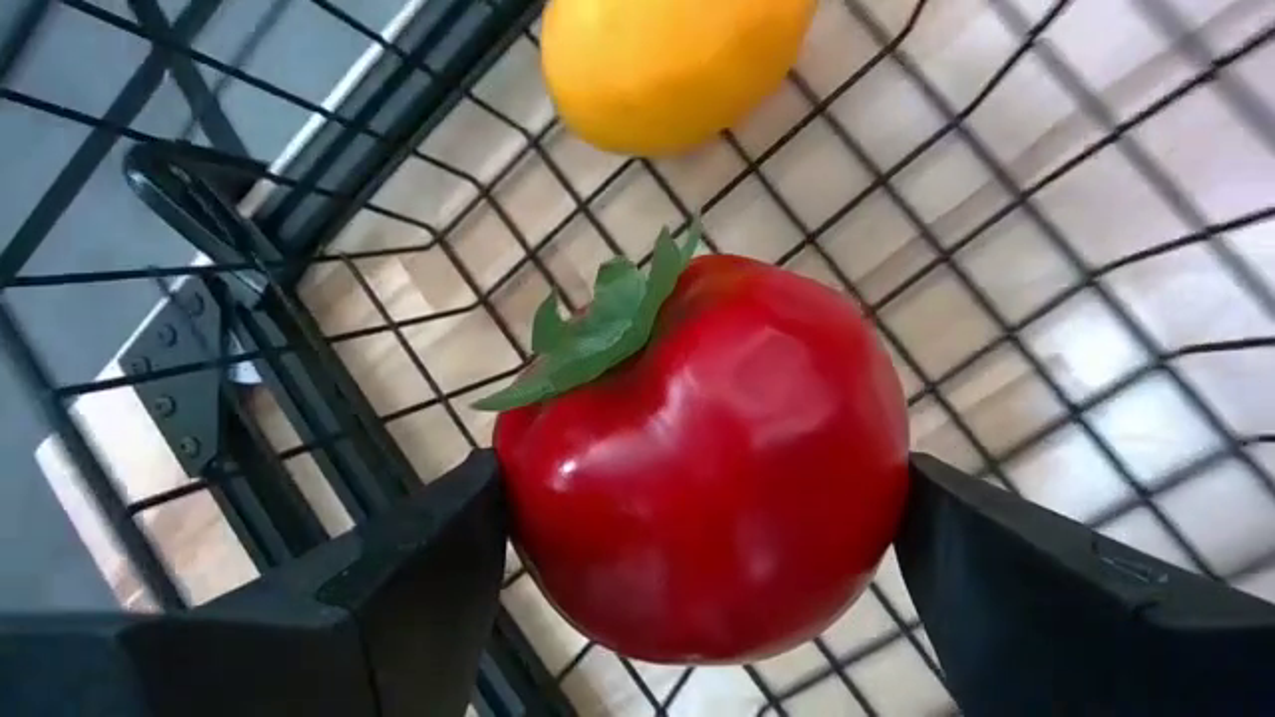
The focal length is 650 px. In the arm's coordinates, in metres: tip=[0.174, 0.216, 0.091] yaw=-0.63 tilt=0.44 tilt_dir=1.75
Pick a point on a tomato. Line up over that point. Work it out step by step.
Tomato: at (702, 463)
Going straight down, the gripper lands at: (702, 476)
Error right in the image ≈ 0.006 m
Error up in the image ≈ 0.007 m
Image right, in the arm's axes = (cos(yaw), sin(yaw)) = (cos(-0.63), sin(-0.63)) = (0.808, -0.589)
Image up, in the arm's axes = (-sin(yaw), cos(yaw)) = (0.589, 0.808)
Move = error right × image right + error up × image up = 0.006 × (0.808, -0.589) + 0.007 × (0.589, 0.808) = (0.009, 0.002) m
Target = tip + move = (0.174, 0.216) + (0.009, 0.002) = (0.183, 0.218) m
Distance to move = √(0.009² + 0.002²) = 0.009 m
Already lined up (within 0.02 m)? 0.009 < 0.02, so yes
